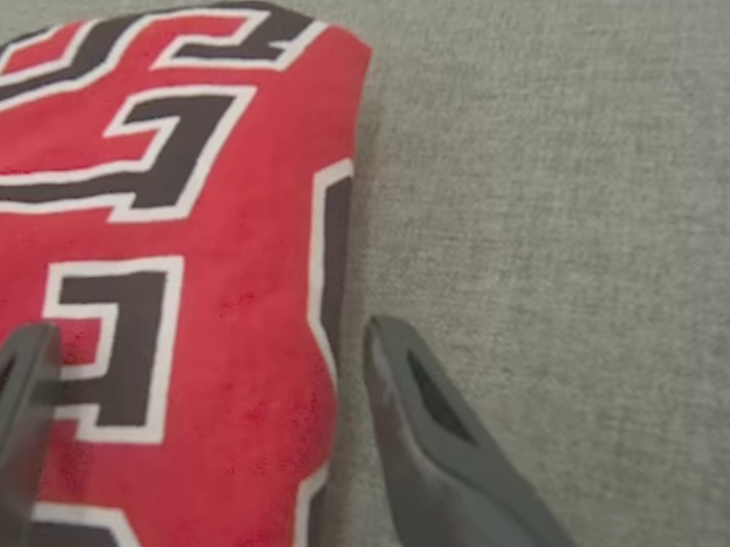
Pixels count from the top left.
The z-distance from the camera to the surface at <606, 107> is fourteen centimetres.
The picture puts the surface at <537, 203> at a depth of thirteen centimetres.
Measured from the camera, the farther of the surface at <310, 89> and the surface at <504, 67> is the surface at <504, 67>.
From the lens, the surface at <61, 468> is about nine centimetres away.
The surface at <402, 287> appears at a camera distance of twelve centimetres.
